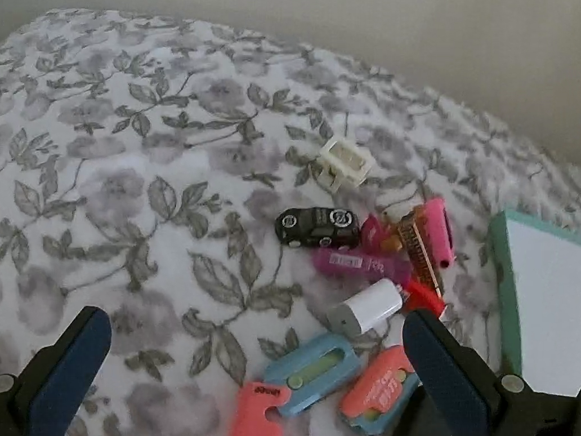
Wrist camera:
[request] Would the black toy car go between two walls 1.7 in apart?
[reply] yes
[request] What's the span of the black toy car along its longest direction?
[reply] 2.8 in
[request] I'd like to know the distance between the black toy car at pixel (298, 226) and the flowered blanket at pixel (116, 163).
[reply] 7.6 in
